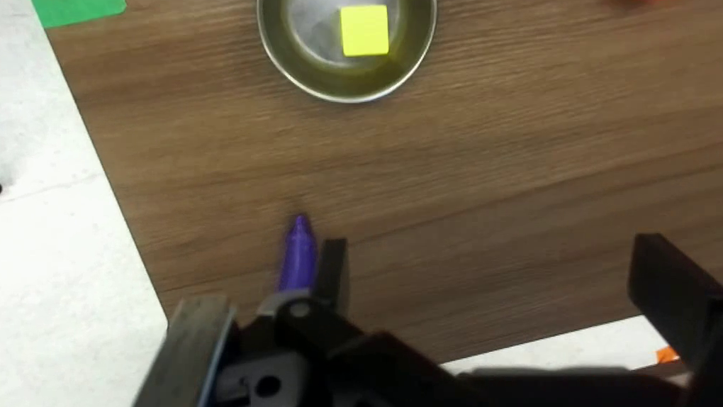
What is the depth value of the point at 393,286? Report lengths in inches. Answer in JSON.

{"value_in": 18.8}

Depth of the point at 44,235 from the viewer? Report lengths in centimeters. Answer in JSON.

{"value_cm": 113.4}

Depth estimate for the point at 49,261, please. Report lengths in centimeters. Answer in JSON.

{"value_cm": 115.4}

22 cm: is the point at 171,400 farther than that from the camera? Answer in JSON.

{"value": false}

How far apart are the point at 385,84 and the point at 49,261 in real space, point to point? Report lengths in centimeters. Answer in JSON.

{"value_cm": 105.2}

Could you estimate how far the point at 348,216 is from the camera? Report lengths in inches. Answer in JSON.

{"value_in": 17.7}

